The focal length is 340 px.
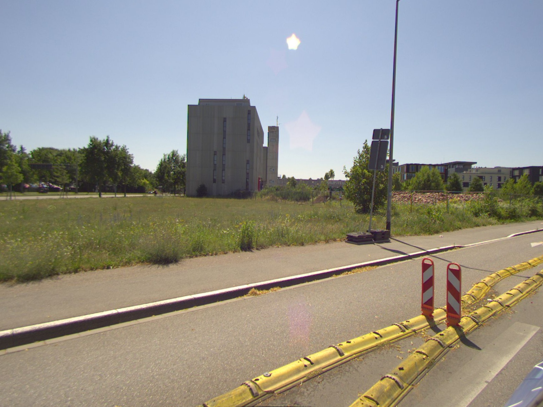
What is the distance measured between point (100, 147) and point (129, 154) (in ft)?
38.7

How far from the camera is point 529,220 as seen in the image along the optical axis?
23.4m

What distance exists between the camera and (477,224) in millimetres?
18182

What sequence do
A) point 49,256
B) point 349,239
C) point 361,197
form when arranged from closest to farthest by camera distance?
point 49,256 < point 349,239 < point 361,197

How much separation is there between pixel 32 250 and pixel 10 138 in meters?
81.3

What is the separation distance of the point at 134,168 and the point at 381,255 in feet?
223

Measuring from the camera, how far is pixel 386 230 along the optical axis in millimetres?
13074

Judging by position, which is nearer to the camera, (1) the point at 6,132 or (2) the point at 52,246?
(2) the point at 52,246

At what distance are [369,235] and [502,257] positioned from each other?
11.3 feet

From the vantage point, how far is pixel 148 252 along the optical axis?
6.74 metres

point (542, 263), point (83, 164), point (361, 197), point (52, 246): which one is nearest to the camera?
point (52, 246)

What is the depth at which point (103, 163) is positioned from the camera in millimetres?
57214

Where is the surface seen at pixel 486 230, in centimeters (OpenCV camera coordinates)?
(1022, 123, 1590)

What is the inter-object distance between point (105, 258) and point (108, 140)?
59.3m

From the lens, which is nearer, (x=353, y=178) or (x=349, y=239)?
(x=349, y=239)

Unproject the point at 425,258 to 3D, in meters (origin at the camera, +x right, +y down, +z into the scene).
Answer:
(3.89, 1.33, 8.47)

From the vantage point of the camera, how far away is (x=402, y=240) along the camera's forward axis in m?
11.0

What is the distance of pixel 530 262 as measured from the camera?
7752 mm

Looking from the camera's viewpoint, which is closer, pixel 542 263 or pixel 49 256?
pixel 49 256

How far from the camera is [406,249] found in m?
9.26

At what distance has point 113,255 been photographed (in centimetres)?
660

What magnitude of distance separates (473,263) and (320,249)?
3.61 m

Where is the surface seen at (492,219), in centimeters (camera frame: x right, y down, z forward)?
(1316, 93, 1994)
